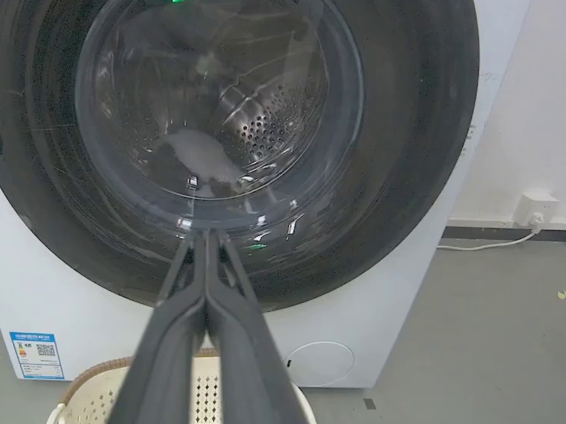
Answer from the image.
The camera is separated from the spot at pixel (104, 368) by 458 millimeters.
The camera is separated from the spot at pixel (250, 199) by 484 millimeters.
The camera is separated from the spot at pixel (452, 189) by 490 millimeters.
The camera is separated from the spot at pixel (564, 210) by 1276 millimeters.
